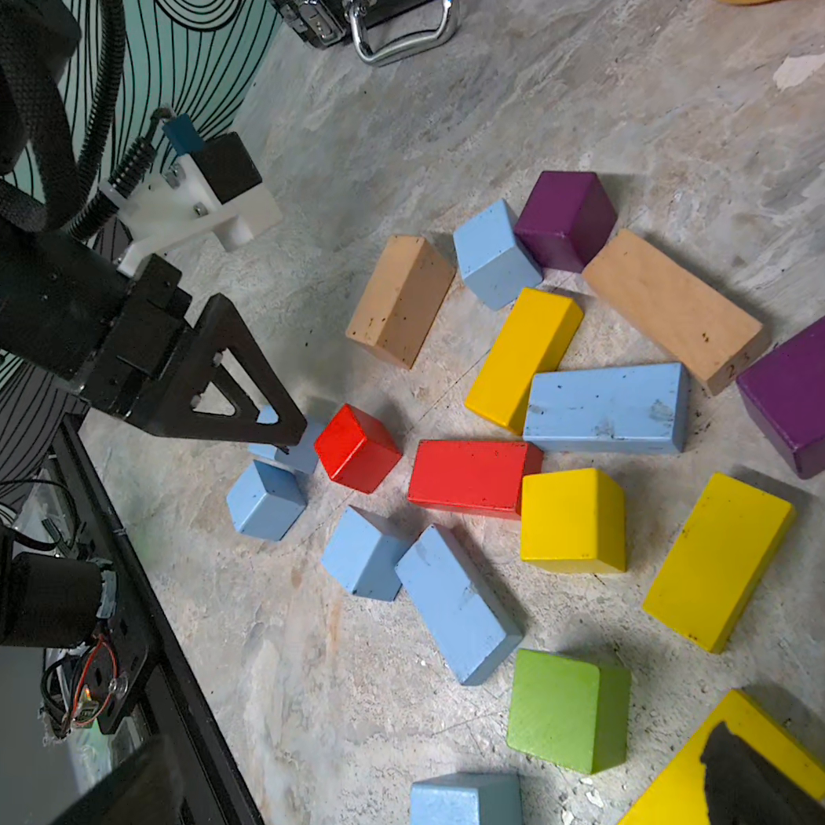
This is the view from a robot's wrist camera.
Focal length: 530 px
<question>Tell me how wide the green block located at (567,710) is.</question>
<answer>My estimate is 4.0 cm.</answer>
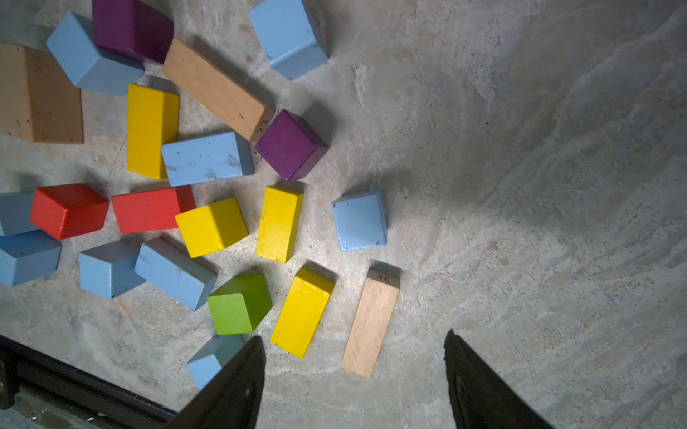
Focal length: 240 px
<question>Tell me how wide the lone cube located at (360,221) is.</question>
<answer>My estimate is 3.1 cm.</answer>
